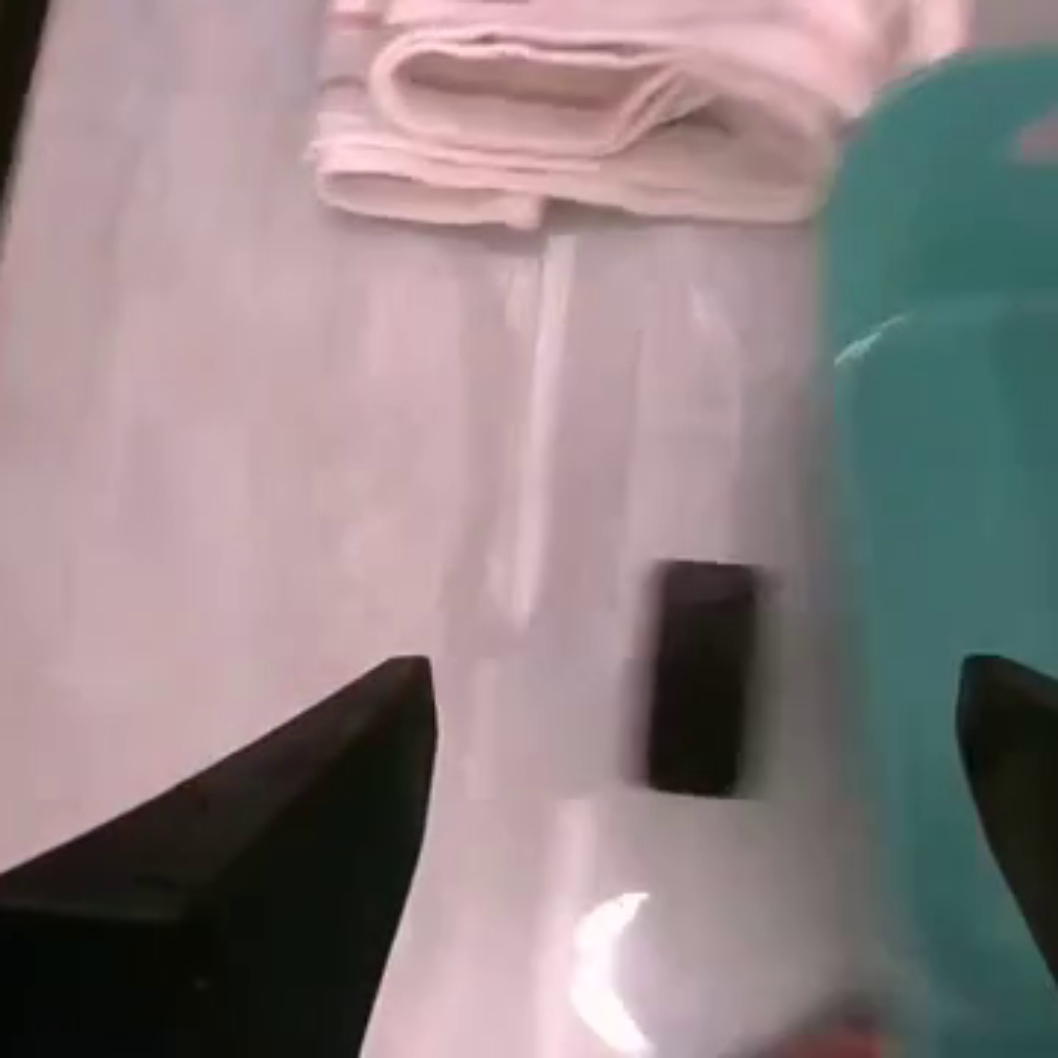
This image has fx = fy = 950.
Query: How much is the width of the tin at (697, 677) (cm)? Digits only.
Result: 3.4
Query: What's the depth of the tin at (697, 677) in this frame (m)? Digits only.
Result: 0.315
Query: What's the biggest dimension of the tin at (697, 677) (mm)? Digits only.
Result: 77
